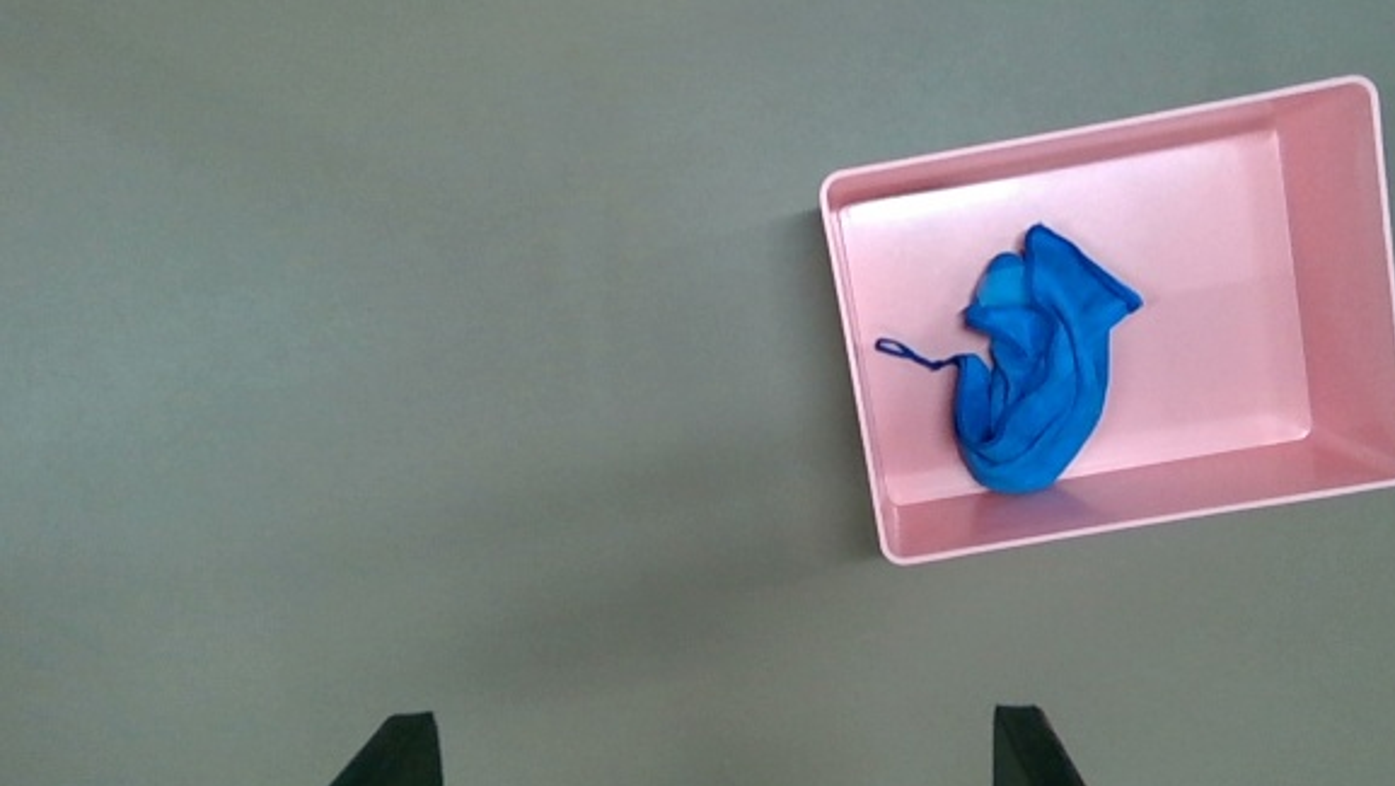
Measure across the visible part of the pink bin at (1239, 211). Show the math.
True size ≈ 33.5 cm
Edges: (853, 372), (1393, 277)
Size in the image = √((1393 - 853)² + (372 - 277)²) = 548 px
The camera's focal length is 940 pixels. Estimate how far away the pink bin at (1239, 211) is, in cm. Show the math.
Distance from the camera = focal length · true size / size in the image = 940 · 33.5 / 548 = 57.5 cm
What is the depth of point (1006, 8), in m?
0.626
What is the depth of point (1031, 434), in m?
0.628
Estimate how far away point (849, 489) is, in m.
0.679
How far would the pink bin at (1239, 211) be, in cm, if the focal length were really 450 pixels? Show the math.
Distance from the camera = focal length · true size / size in the image = 450 · 33.5 / 548 = 27.5 cm
